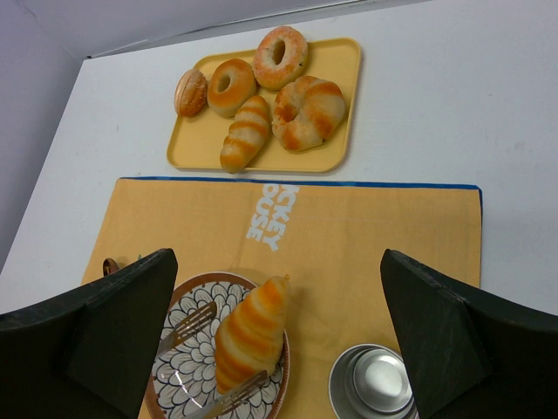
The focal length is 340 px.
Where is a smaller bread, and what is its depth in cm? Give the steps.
Location: (190, 93)
Edge pixels: (187, 116), (193, 69)
Apparent size = √((193 − 187)² + (116 − 69)²) = 47 px
Actual size ≈ 8.0 cm
Depth = focal length × actual size / apparent size = 340 × 8.0 / 47 = 57.9 cm
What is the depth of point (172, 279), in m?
0.145
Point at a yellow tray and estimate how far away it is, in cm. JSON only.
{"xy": [198, 135], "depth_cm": 57.6}
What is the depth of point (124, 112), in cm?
67.8
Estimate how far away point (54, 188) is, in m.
0.688
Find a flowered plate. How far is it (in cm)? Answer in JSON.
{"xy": [183, 386], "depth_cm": 43.5}
